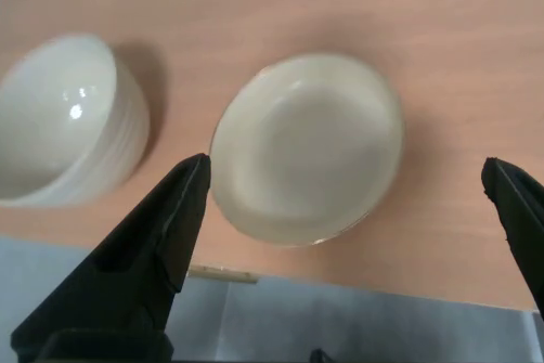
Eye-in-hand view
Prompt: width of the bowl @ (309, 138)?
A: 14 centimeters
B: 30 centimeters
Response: A

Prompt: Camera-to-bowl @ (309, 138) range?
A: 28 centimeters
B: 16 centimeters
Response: A

